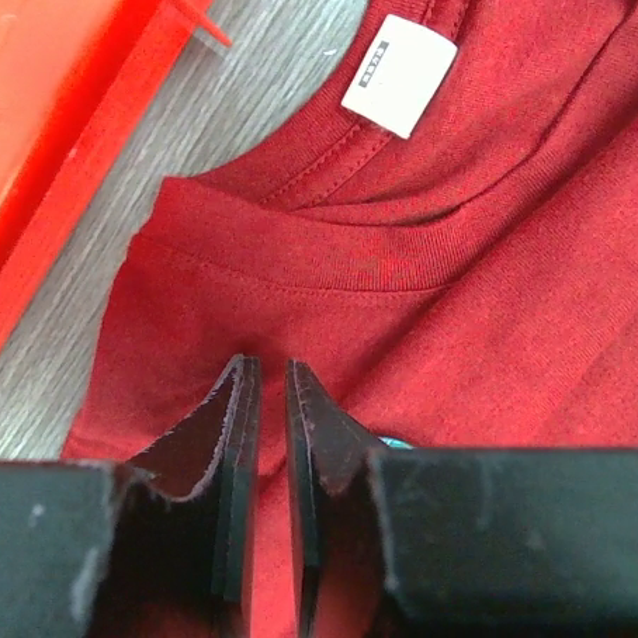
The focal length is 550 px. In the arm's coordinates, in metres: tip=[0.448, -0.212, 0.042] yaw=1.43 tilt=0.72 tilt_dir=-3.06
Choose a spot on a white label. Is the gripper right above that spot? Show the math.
White label: pixel (405, 65)
Spot straight below the gripper: (281, 356)
Gap right in the image: about 0.033 m
Gap up in the image: about 0.079 m
Image right, in the arm's axes = (cos(yaw), sin(yaw)) = (cos(1.43), sin(1.43)) = (0.140, 0.990)
Image up, in the arm's axes = (-sin(yaw), cos(yaw)) = (-0.990, 0.140)
Move = gap right * image right + gap up * image up = 0.033 * (0.140, 0.990) + 0.079 * (-0.990, 0.140) = (-0.074, 0.044) m
Target = tip + move = (0.448, -0.212) + (-0.074, 0.044) = (0.374, -0.168) m
Length of the move = sqrt((-0.074)^2 + 0.044^2) = 0.086 m
Lined up (within 0.02 m)? 0.086 >= 0.02, so no
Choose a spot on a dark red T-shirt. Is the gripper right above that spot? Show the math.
Dark red T-shirt: pixel (502, 278)
Spot straight below the gripper: (281, 356)
Gap right in the image: about 0.060 m
Gap up in the image: about 0.024 m
Image right, in the arm's axes = (cos(yaw), sin(yaw)) = (cos(1.43), sin(1.43)) = (0.140, 0.990)
Image up, in the arm's axes = (-sin(yaw), cos(yaw)) = (-0.990, 0.140)
Move = gap right * image right + gap up * image up = 0.060 * (0.140, 0.990) + 0.024 * (-0.990, 0.140) = (-0.015, 0.063) m
Target = tip + move = (0.448, -0.212) + (-0.015, 0.063) = (0.433, -0.149) m
Length of the move = sqrt((-0.015)^2 + 0.063^2) = 0.065 m
Lined up (within 0.02 m)? 0.065 >= 0.02, so no
